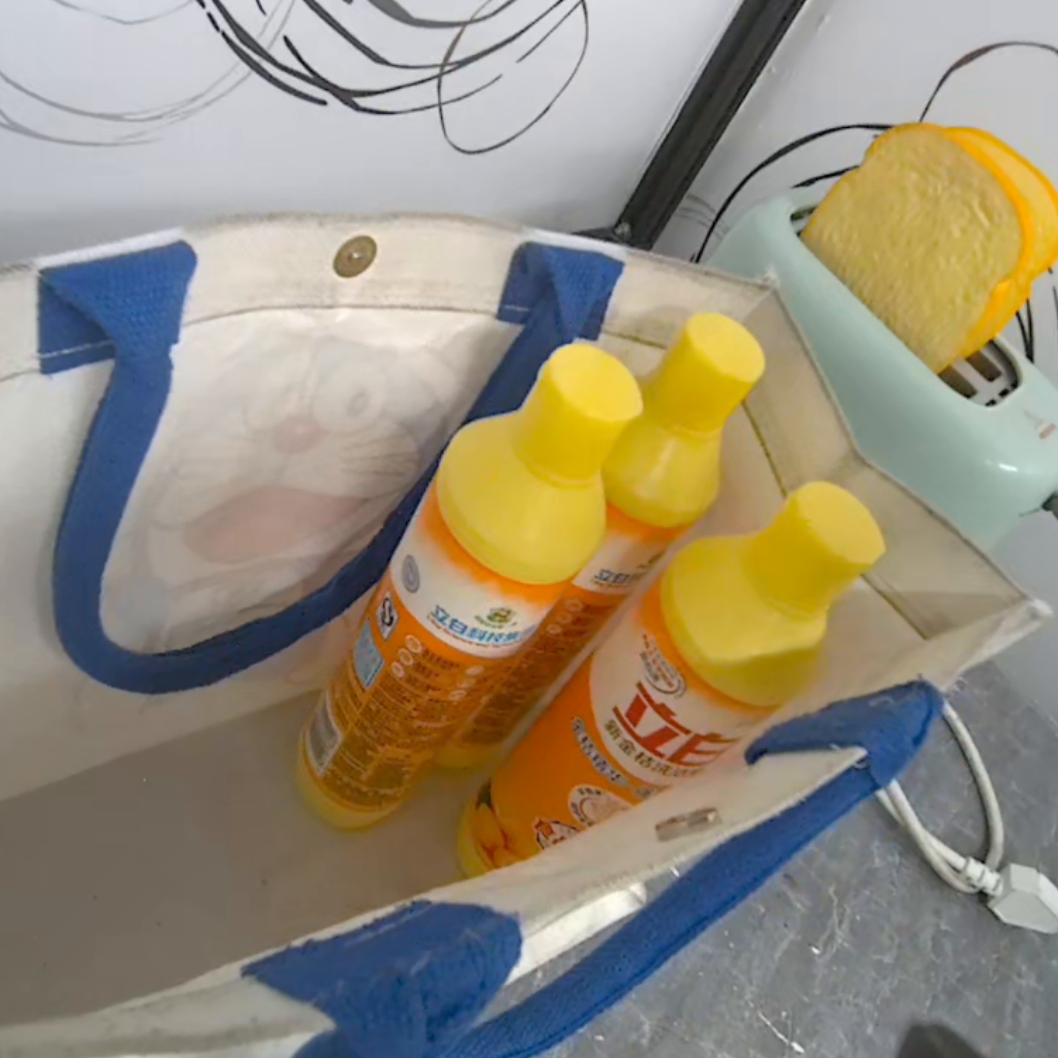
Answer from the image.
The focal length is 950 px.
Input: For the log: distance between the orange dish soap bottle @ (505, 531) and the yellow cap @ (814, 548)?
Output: 8.5 centimetres.
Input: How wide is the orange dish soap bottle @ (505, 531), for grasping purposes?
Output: 5.0 centimetres.
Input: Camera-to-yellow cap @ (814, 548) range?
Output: 25.6 centimetres.
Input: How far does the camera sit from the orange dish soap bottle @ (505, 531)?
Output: 27.1 centimetres.
